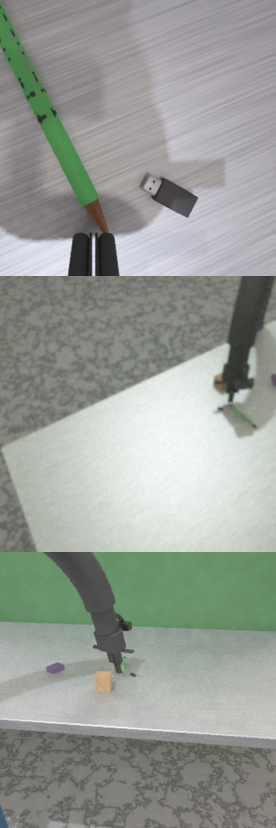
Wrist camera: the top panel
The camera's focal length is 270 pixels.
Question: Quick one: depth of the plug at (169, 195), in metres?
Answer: approx. 0.125 m

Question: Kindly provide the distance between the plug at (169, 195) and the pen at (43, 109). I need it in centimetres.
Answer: approx. 6.9 cm

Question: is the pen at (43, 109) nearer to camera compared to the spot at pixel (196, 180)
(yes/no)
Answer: yes

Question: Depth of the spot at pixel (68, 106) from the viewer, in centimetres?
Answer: approx. 12.0 cm

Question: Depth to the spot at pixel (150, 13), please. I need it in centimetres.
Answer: approx. 13.0 cm

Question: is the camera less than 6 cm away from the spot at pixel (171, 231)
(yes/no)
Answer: no

